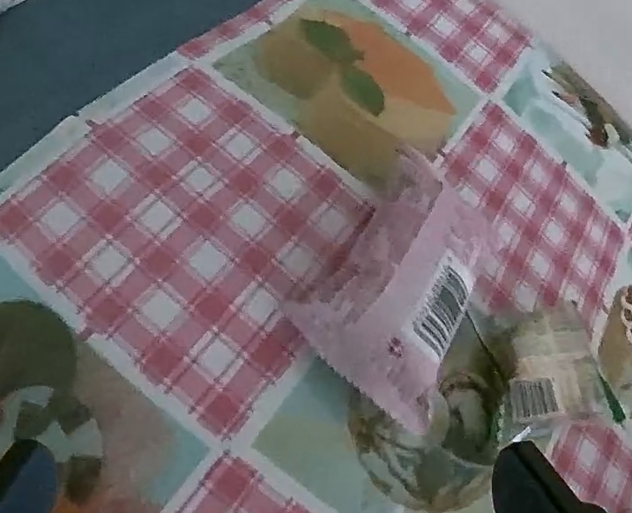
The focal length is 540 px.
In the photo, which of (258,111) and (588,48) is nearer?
(258,111)

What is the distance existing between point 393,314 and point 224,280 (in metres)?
0.063

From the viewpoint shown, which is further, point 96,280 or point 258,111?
point 258,111

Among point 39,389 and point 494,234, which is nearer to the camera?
point 39,389

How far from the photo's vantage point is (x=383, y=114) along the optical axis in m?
0.272

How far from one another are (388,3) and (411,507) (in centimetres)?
27.3

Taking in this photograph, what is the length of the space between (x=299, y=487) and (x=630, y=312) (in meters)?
0.224

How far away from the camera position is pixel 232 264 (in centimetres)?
20.1

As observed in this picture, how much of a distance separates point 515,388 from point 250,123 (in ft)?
0.522

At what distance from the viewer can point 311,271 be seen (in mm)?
213

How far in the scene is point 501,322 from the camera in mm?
239

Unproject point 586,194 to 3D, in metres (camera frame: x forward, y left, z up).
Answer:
(0.300, -0.165, 0.040)

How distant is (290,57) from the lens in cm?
26.8

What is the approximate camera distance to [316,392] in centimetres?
19.0

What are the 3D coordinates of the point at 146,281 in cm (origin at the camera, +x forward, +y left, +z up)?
(18.6, 6.0, -0.9)

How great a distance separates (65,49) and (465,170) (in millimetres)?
207

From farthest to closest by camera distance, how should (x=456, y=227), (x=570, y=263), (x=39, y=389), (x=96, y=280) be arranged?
(x=570, y=263), (x=456, y=227), (x=96, y=280), (x=39, y=389)

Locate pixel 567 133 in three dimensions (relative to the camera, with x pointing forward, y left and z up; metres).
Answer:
(0.308, -0.158, 0.078)

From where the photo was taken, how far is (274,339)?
0.194 metres

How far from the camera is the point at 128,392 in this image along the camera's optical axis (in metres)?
0.166

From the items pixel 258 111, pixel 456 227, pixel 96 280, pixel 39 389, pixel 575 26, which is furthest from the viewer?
pixel 575 26

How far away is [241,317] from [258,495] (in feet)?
0.208

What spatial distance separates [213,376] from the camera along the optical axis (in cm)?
17.9
